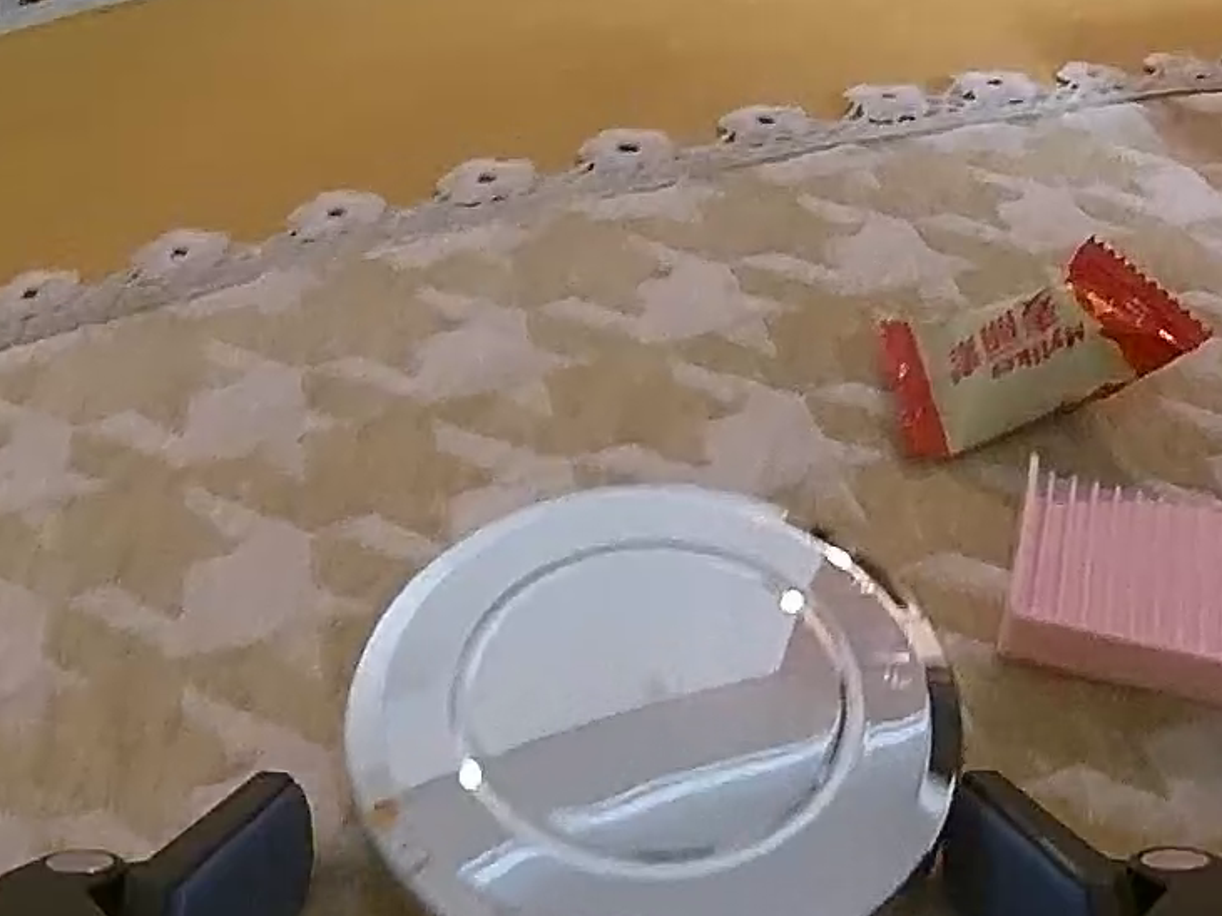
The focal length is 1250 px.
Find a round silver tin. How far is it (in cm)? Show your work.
Location: (646, 734)
Endpoints: (348, 763), (954, 707)
Span in the image = √((954 - 348)² + (763 - 707)²) = 609 px
Physical span ≈ 7.1 cm
Distance = focal length · physical span / span in the image = 1250 · 7.1 / 609 = 14.6 cm
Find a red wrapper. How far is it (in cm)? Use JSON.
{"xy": [980, 371], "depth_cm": 21.4}
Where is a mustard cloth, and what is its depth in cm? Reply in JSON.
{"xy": [52, 146], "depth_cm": 29.7}
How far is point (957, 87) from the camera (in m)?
0.308
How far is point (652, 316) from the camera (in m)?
0.240
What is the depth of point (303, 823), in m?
0.137
